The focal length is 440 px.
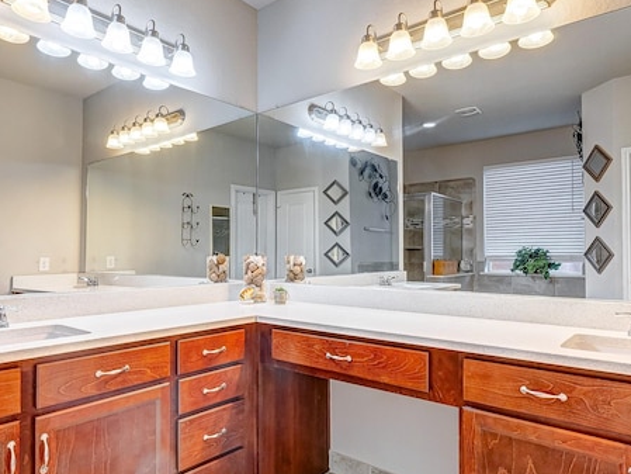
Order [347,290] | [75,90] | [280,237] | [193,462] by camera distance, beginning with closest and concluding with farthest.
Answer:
[193,462]
[75,90]
[347,290]
[280,237]

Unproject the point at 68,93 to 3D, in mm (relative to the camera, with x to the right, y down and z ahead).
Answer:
(-1080, -624, 1922)

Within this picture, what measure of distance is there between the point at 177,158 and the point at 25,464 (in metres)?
1.66

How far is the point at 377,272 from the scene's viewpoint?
226 cm

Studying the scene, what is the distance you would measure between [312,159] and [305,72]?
502mm

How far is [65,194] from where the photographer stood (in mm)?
1924

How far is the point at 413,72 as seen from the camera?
2.12 m

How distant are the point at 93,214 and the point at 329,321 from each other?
121 cm

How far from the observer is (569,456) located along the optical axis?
47.0 inches

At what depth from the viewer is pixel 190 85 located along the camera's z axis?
2.44m

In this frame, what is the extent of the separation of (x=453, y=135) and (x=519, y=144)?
0.92 feet

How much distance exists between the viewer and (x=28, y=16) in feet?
5.68

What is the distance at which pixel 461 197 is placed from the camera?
76.9 inches

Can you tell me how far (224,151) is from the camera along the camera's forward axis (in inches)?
105

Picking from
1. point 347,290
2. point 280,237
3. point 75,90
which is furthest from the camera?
point 280,237

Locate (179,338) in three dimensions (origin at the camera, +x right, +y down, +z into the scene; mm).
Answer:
(-506, 375, 1625)

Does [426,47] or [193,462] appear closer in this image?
[193,462]

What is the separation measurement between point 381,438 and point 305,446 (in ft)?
1.20

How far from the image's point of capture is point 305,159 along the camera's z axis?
2.68 metres

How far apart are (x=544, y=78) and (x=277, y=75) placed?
1.52m

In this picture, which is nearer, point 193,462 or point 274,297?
point 193,462

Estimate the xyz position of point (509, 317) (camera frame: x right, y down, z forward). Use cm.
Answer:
(78, 32, 180)

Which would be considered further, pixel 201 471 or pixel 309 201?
pixel 309 201
